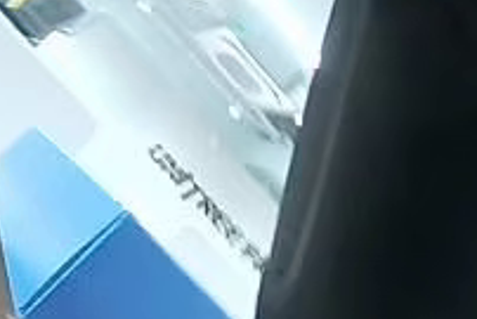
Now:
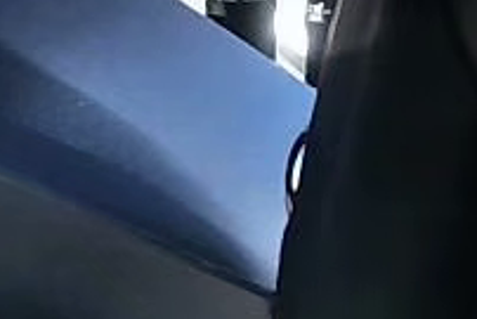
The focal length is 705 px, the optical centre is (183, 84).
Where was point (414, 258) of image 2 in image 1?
on the gripper
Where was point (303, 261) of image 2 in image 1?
on the gripper
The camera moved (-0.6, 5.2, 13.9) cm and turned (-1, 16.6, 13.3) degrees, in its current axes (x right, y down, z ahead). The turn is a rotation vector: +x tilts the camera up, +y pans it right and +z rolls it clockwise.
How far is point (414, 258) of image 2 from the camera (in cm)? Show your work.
Match in image 1: it moves with the camera, so can't triangulate
Depth by eye ≈ 5.4 cm
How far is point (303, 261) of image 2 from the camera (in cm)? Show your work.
Match in image 1: it moves with the camera, so can't triangulate
Depth by eye ≈ 6.7 cm
